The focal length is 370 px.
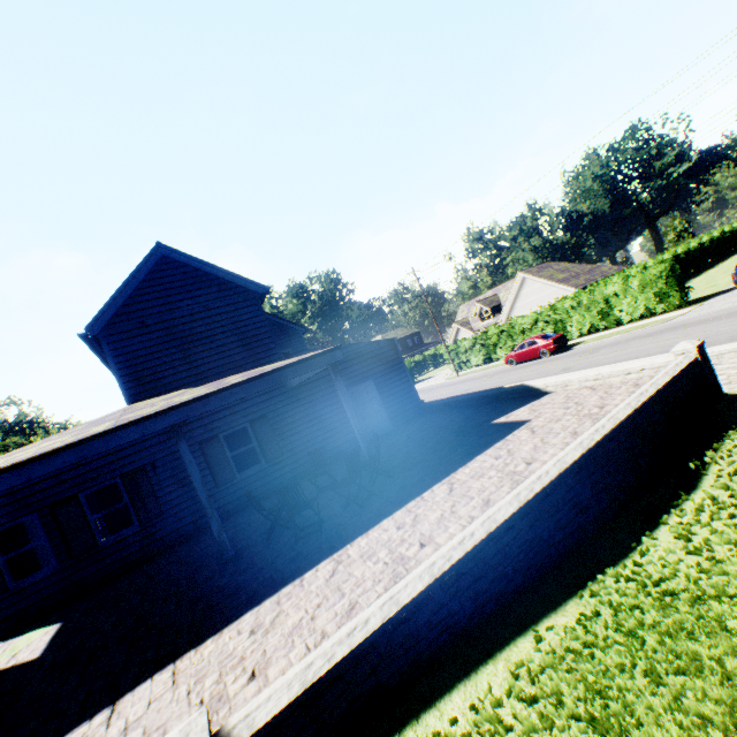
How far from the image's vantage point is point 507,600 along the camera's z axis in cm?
428

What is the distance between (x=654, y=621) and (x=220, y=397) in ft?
25.0

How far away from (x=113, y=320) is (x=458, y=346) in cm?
3274

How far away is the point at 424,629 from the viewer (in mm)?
3760

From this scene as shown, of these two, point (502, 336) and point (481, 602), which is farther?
point (502, 336)

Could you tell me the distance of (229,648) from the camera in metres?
4.68

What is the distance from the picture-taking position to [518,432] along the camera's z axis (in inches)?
324

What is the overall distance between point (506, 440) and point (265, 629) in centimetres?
573

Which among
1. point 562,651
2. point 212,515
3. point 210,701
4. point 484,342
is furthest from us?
point 484,342

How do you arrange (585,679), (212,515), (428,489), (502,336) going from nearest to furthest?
(585,679), (428,489), (212,515), (502,336)

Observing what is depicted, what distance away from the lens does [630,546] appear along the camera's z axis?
4.57m

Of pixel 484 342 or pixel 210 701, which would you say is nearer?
pixel 210 701

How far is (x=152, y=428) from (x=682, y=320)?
24725 millimetres

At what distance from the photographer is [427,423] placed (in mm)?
13336

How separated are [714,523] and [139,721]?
6.94m

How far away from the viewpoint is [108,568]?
10.5m

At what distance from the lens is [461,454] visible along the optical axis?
330 inches

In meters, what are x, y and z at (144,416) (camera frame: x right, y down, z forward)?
(-4.40, 0.94, 7.24)

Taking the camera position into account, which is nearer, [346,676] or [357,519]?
[346,676]

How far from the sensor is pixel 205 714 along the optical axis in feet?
9.97

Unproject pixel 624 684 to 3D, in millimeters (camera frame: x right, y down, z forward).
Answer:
(1975, 2436, 2840)

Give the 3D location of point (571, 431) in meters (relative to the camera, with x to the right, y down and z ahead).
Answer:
(3.87, 1.20, 7.02)

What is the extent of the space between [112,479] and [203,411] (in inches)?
223
